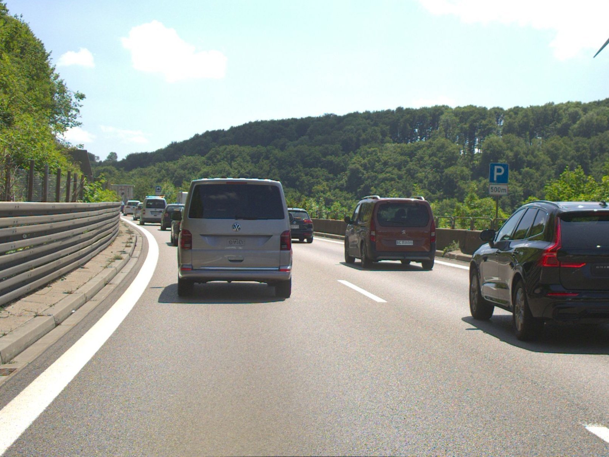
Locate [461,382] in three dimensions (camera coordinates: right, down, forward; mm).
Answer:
(1365, 1337, 11363)

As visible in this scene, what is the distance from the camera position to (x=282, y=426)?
8998mm

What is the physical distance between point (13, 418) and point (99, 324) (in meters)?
7.14

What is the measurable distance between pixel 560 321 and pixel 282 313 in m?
5.73

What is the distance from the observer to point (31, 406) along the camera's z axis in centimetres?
974

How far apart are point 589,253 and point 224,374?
438 centimetres

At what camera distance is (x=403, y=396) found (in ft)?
34.5

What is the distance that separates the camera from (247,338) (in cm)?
1487

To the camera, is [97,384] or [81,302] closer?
[97,384]

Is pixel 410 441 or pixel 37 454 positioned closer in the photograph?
pixel 37 454

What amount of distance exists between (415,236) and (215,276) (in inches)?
485

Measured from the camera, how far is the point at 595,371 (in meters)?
12.5

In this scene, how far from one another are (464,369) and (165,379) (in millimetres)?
2955

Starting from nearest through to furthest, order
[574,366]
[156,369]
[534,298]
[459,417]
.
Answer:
[459,417] → [156,369] → [574,366] → [534,298]

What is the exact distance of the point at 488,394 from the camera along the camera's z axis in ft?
34.9

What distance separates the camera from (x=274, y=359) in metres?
12.9

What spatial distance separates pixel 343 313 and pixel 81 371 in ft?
23.5

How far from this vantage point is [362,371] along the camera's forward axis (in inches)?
473

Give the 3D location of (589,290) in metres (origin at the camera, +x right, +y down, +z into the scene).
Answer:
(3.00, 0.64, 13.72)

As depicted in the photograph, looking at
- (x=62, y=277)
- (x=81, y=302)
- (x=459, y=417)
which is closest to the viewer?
(x=459, y=417)

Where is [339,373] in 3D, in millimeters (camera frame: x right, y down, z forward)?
(317, 1313, 11921)

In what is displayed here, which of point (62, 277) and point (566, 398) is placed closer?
point (566, 398)

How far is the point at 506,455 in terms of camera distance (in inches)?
321
